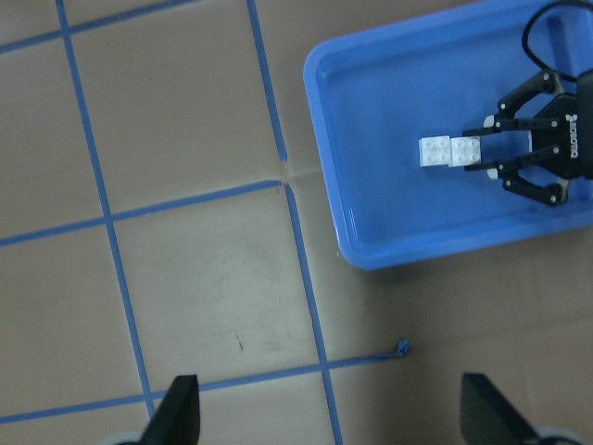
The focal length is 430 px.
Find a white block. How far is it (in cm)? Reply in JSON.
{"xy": [435, 148], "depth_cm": 50.1}
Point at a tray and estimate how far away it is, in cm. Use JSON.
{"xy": [392, 85], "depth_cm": 52.5}
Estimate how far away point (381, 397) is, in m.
0.545
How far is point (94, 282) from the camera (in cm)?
56.9
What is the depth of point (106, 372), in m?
0.574
